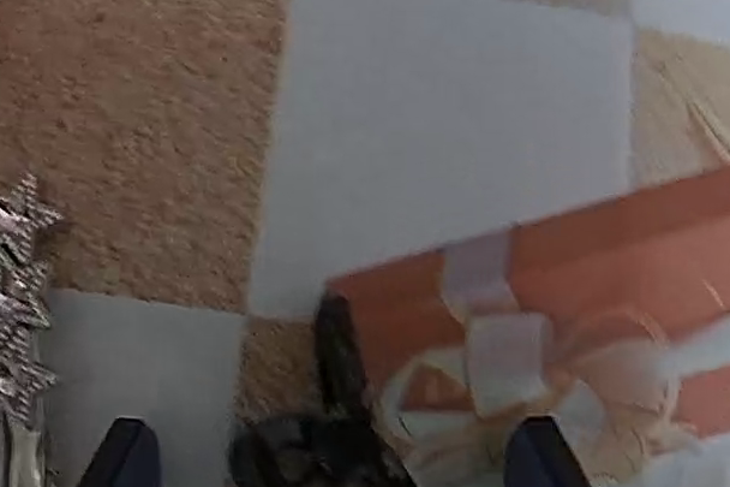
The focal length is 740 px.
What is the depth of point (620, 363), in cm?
12.7
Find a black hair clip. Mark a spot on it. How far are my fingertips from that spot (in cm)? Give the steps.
Where the fingertips would meet: pixel (337, 453), depth ~ 12.9 cm
Black hair clip: pixel (292, 467), depth ~ 10.9 cm
Forward = object depth - fingertip depth = 10.9 - 12.9 = -2.0 cm
Right of the fingertips ~ -0.7 cm
Down from the fingertips ~ -0.3 cm
Straight-line distance = sqrt(forward**2 + right**2 + down**2) = sqrt((-2.0)**2 + (-0.7)**2 + (-0.3)**2) = 2.1 cm
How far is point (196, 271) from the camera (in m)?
0.128
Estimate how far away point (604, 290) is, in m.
0.128
